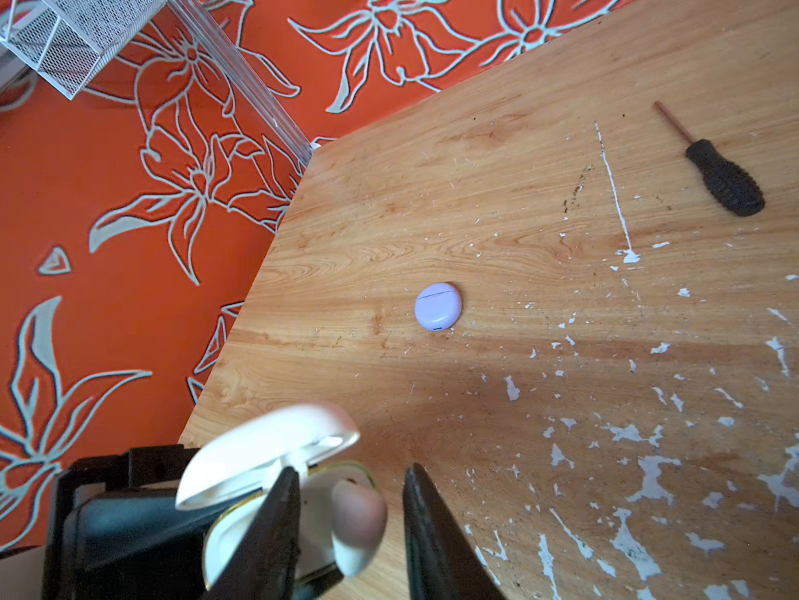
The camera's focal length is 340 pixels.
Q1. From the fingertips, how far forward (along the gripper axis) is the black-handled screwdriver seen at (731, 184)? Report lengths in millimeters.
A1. 191 millimeters.

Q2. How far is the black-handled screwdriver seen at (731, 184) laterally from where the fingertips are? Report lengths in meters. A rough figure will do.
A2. Right: 0.28 meters.

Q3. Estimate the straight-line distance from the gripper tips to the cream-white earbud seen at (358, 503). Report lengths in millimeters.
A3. 6 millimeters.

